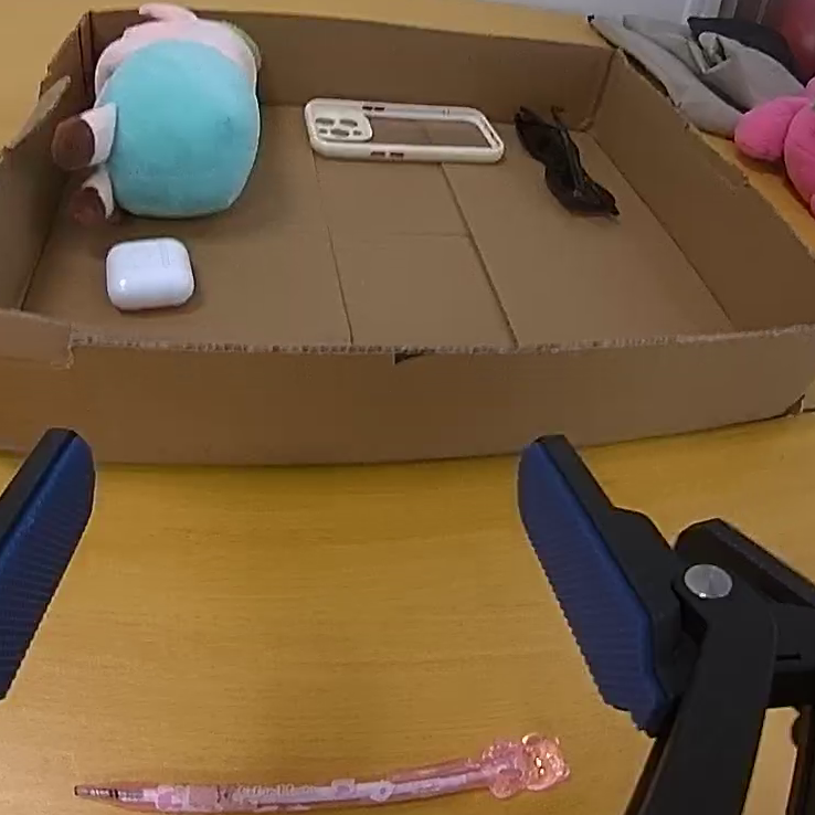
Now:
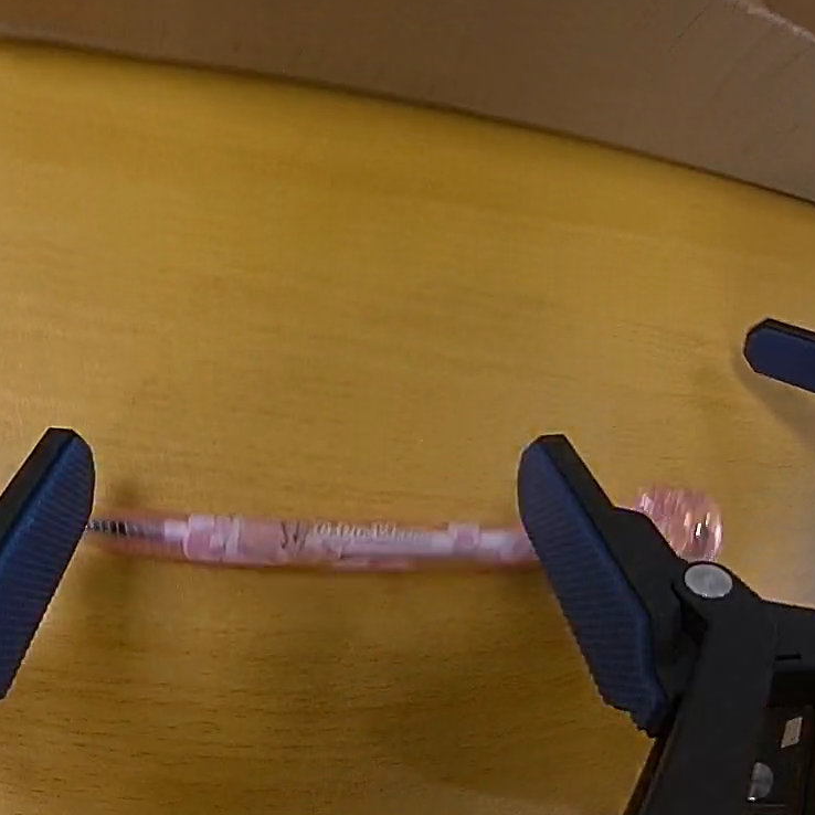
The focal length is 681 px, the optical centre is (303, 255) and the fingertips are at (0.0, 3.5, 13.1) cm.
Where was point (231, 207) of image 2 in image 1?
[174, 574]
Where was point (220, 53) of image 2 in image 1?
[152, 457]
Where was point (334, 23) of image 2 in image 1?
[225, 435]
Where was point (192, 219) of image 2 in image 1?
[148, 586]
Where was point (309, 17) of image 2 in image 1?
[206, 433]
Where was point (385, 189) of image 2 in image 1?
[287, 543]
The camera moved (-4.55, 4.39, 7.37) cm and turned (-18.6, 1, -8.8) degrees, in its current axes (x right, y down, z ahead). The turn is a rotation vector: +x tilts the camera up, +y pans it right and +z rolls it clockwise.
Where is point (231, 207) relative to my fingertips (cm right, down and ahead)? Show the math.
Match in image 1: (174, 574)
Lens distortion: too large to triangulate
Estimated depth ≈ 18.1 cm
Right of the camera = (x - centre x) · depth / focal length = (231 - 303) · 18.1 / 681 = -1.9 cm
Down from the camera = (y - centre y) · depth / focal length = (207 - 255) · 18.1 / 681 = -1.3 cm
From the fingertips = (right, down, depth) - fingertips = (-1.9, -1.3, 18.1) - (0.0, 3.5, 13.1) = (-1.9, -4.8, 5.0) cm
If I closed now, would that point be between the fingertips? no
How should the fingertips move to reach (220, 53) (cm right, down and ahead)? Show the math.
Match in image 1: (152, 457)
Lens distortion: too large to triangulate
Estimated depth ≈ 19.4 cm
Right of the camera ≈ -2.5 cm
Down from the camera ≈ -6.0 cm
From the fingertips = (right, down, depth) - fingertips = (-2.5, -6.0, 19.4) - (0.0, 3.5, 13.1) = (-2.5, -9.5, 6.3) cm
If I closed now, would that point be between the fingertips? no
